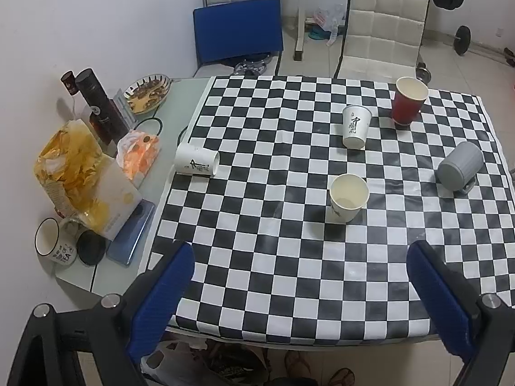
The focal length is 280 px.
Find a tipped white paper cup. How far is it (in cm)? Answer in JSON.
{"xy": [196, 161], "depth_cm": 57.2}
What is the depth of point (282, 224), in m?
0.55
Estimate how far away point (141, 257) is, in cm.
49.6
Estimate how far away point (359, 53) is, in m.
1.34
